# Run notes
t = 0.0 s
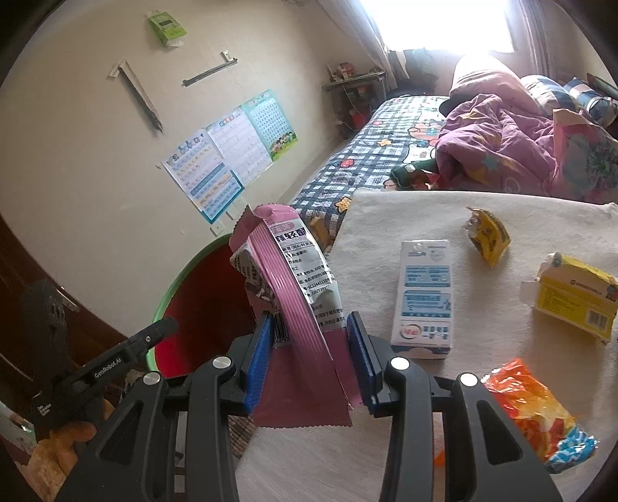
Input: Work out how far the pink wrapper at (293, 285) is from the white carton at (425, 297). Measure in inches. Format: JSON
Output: {"value_in": 5.0}
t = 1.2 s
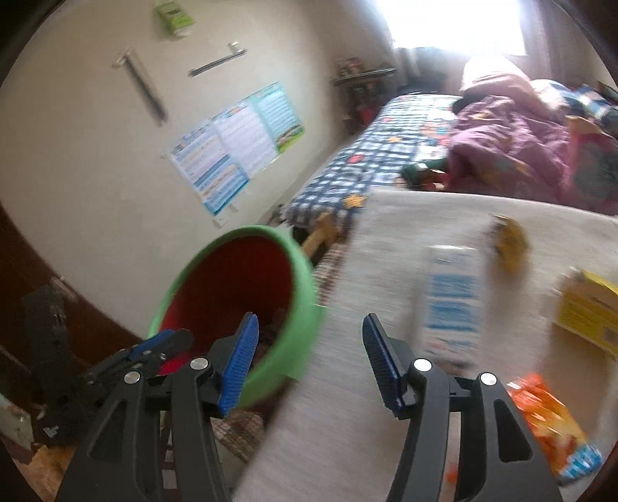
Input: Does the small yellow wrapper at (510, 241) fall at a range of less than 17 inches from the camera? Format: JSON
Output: {"value": true}
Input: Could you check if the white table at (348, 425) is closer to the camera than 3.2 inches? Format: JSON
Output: {"value": false}
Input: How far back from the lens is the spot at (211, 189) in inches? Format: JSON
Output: {"value_in": 57.5}
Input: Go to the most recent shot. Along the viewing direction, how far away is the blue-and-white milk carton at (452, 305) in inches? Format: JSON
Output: {"value_in": 6.4}
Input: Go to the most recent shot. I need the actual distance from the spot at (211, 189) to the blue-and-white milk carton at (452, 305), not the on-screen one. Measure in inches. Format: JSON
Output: {"value_in": 62.9}
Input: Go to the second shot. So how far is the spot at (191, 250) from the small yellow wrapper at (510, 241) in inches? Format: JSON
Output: {"value_in": 63.4}
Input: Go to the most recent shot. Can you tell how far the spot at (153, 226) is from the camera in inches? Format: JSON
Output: {"value_in": 47.5}
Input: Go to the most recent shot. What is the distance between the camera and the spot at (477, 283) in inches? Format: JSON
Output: {"value_in": 6.4}
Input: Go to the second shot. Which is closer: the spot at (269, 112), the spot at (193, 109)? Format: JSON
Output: {"value": "spot at (193, 109)"}
